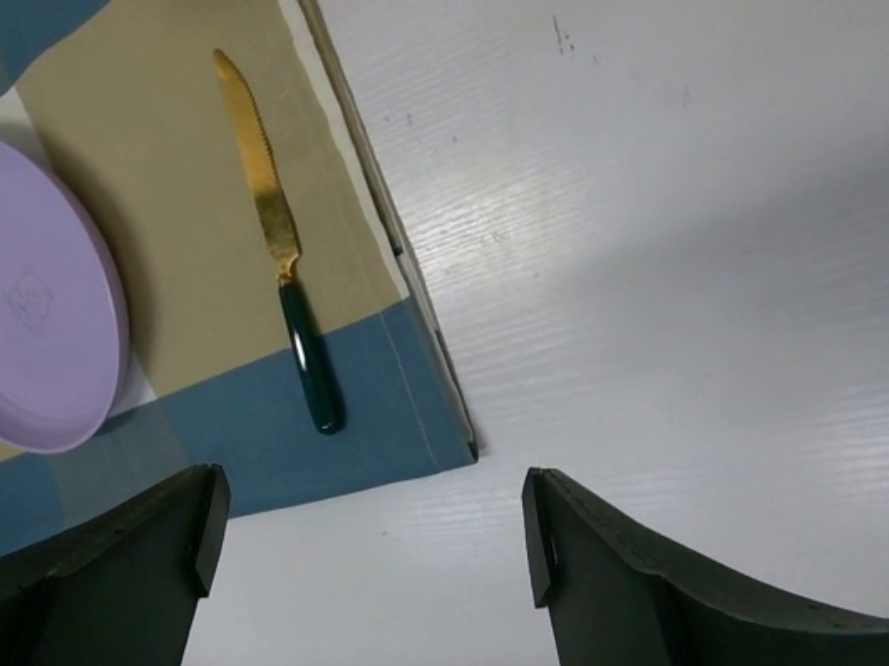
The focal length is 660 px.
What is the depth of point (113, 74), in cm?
34.3
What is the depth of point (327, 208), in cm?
31.8
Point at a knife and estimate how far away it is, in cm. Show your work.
Position in the image: (277, 221)
Edge pixels: (232, 61), (332, 431)
Span in pixels = √((332 - 232)² + (431 - 61)²) = 383 px
True span ≈ 18.9 cm
Depth = focal length · true span / span in pixels = 660 · 18.9 / 383 = 32.6 cm
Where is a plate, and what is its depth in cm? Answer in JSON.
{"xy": [5, 280], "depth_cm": 42.1}
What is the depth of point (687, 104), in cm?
24.8
